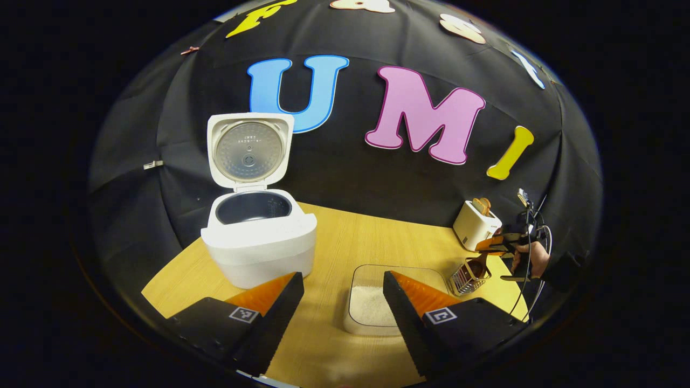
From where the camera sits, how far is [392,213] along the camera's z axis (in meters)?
0.676

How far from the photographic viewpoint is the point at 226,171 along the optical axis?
0.406 meters

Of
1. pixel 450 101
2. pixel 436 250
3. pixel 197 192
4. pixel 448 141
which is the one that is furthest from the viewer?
pixel 197 192

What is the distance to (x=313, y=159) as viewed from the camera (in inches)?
22.01

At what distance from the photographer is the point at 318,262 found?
0.449 meters

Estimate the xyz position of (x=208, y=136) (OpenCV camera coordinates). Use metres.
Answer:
(-0.347, -0.180, 0.313)

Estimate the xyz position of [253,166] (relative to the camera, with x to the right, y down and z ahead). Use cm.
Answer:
(-26.8, -10.6, 45.1)

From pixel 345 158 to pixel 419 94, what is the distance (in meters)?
0.333

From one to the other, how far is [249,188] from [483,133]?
79.1cm

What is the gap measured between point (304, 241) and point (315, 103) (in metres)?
0.426

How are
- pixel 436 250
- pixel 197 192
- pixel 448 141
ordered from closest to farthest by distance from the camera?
pixel 448 141, pixel 436 250, pixel 197 192

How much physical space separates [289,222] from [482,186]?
0.703 meters

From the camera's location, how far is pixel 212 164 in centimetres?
36.5

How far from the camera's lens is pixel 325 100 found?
423mm

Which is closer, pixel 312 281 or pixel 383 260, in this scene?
pixel 312 281

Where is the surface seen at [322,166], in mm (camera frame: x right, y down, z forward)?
(-75, -123, 575)

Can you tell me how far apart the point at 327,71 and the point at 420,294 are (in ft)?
1.844

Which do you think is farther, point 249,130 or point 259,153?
point 259,153

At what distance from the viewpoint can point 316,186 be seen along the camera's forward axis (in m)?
0.635

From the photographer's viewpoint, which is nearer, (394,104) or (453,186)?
(394,104)

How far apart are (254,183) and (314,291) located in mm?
389

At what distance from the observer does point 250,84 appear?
0.388 meters

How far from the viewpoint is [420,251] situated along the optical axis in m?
0.537
